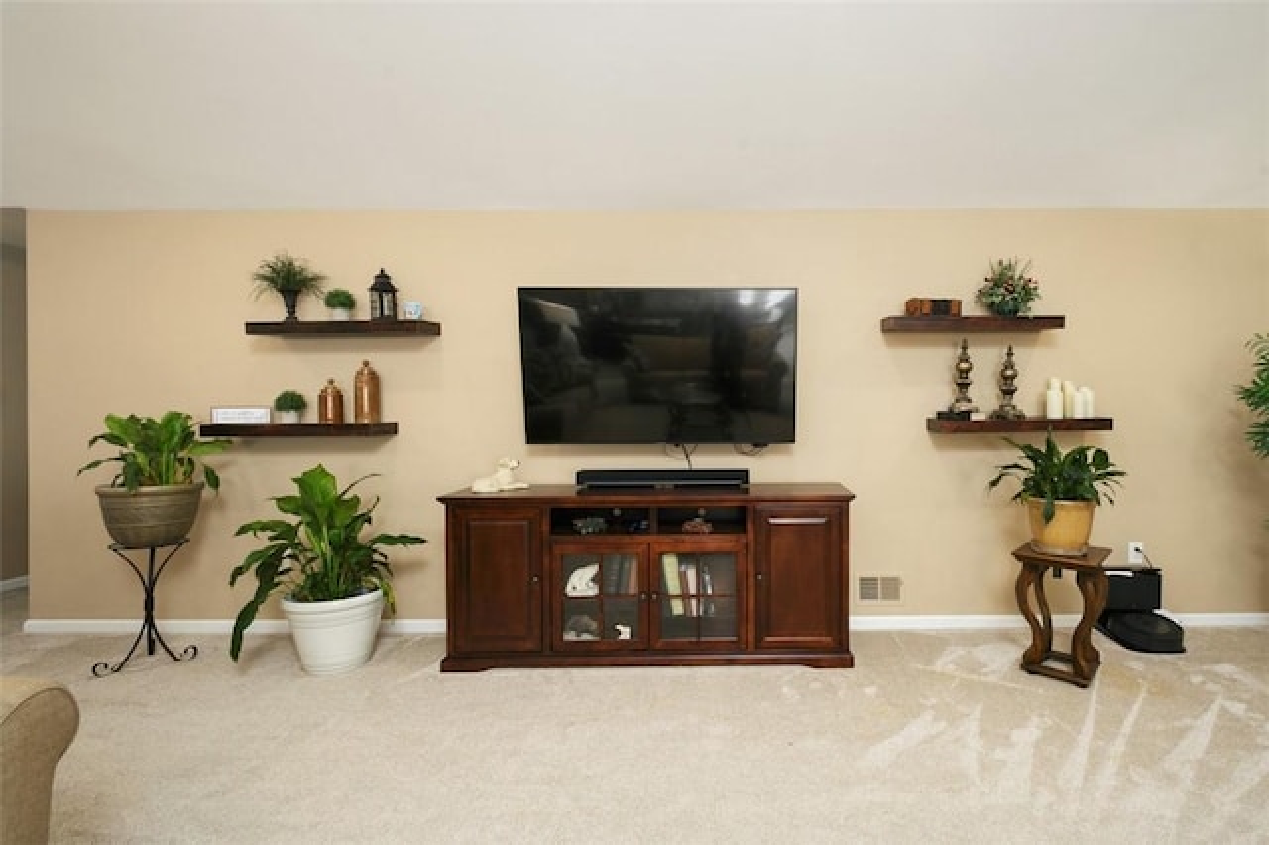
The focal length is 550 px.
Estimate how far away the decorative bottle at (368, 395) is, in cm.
292.2
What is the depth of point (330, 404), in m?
2.904
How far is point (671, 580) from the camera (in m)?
2.576
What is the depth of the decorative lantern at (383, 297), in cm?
286.3
